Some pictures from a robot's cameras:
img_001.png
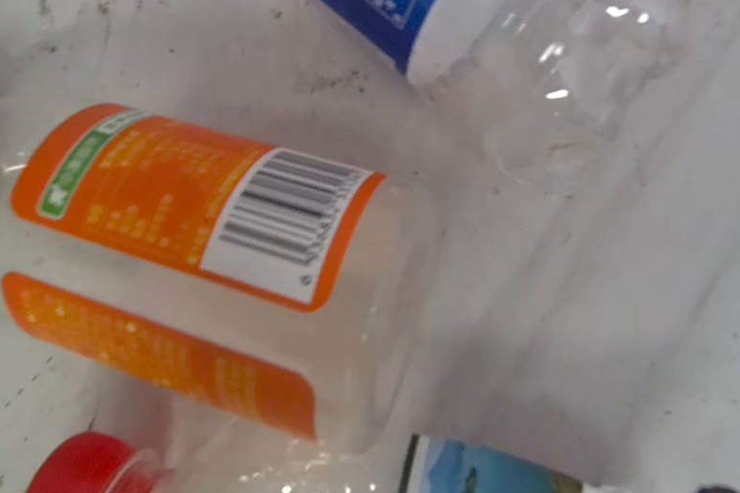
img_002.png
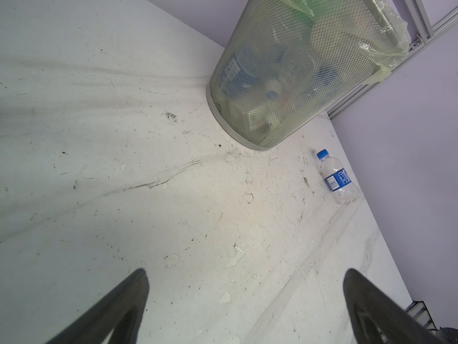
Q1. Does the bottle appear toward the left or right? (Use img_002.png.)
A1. right

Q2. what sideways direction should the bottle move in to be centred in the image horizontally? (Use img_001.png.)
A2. right

